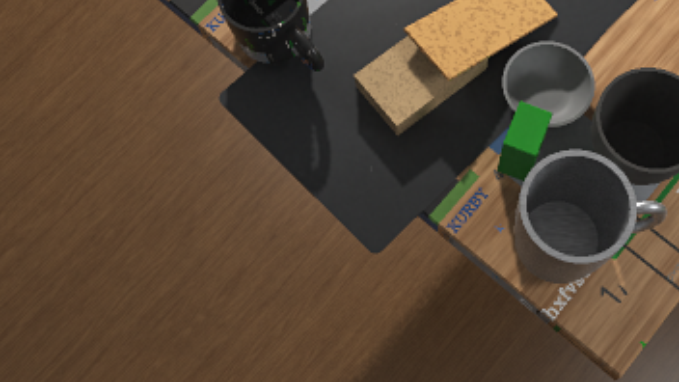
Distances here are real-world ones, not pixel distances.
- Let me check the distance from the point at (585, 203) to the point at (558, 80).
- 0.120 m
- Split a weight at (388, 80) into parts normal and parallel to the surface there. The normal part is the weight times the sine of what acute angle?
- 90°
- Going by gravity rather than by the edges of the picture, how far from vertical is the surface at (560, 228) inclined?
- 90°
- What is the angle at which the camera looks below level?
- 73°
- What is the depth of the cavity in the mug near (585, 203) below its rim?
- 0.109 m
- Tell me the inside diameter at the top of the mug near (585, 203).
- 0.077 m
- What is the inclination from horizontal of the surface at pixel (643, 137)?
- 1°
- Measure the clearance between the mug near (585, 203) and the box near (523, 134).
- 0.013 m
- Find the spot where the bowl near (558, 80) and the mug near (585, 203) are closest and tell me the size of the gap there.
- 0.053 m
